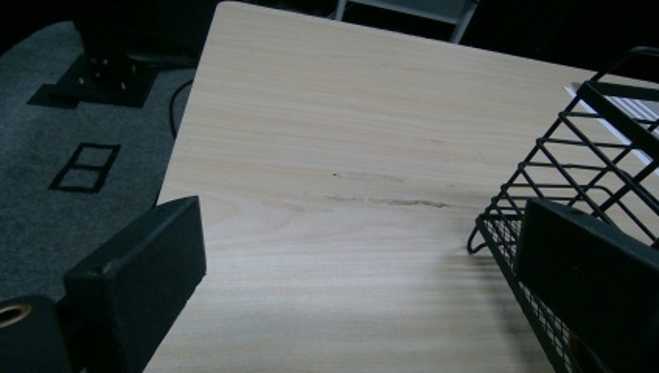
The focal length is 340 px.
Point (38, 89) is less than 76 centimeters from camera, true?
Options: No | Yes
No
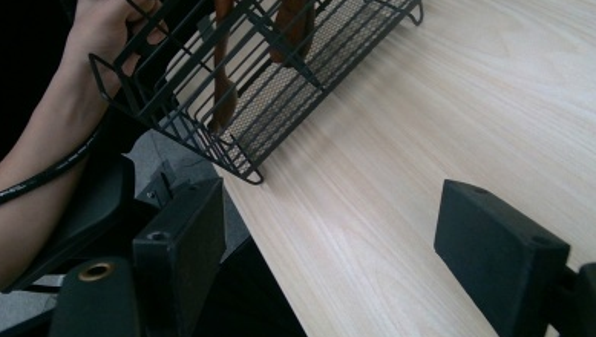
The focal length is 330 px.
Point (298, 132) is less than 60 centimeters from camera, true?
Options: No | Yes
Yes
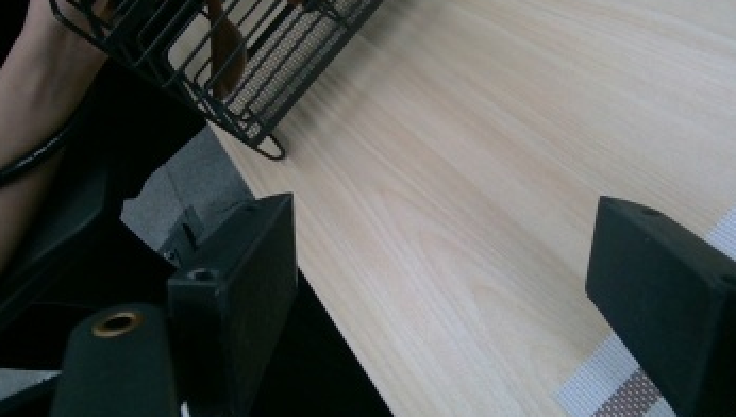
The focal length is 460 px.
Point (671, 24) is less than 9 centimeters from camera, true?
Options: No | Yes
No
